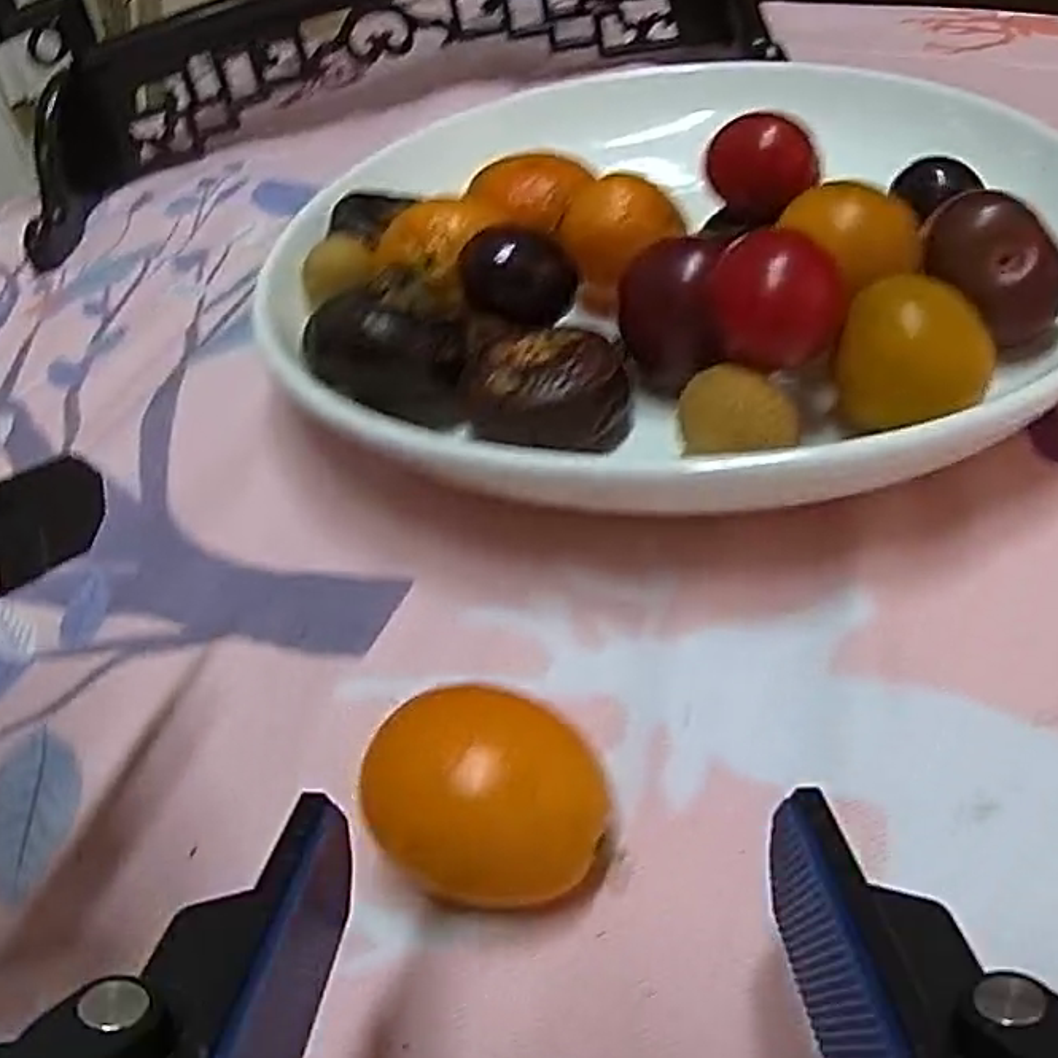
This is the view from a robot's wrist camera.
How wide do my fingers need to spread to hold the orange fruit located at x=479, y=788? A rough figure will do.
4 cm.

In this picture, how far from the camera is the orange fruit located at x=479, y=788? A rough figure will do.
15 cm.

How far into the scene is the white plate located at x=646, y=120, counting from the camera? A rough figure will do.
35 cm.

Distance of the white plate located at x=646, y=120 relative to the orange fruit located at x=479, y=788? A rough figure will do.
29 cm.

